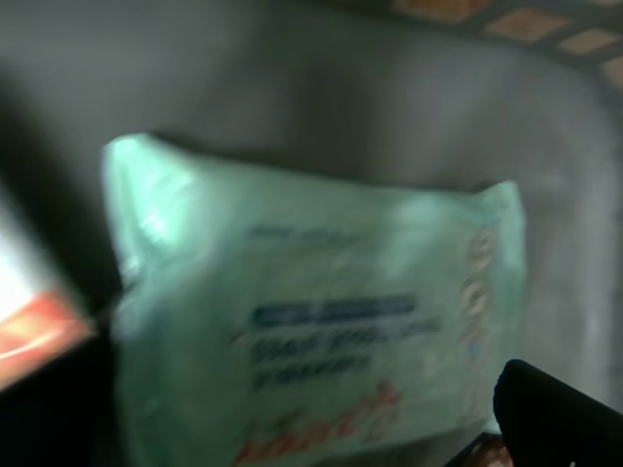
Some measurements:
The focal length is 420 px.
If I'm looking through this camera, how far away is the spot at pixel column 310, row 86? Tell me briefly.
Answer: Looks like 11.6 cm.
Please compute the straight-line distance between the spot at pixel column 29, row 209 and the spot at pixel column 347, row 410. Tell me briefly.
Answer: ~8.7 cm
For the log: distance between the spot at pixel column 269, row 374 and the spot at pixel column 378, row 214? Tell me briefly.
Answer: I get 5.0 cm.
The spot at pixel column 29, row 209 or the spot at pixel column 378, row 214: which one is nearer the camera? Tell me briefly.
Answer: Pretty sure it's the spot at pixel column 29, row 209.
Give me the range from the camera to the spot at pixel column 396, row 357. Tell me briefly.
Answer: I'd say 11.6 cm.
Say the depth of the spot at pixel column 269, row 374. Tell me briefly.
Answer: Around 9.4 cm.
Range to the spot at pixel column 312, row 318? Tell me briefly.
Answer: About 10.0 cm from the camera.
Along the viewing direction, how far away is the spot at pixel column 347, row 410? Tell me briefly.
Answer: Looks like 10.7 cm.
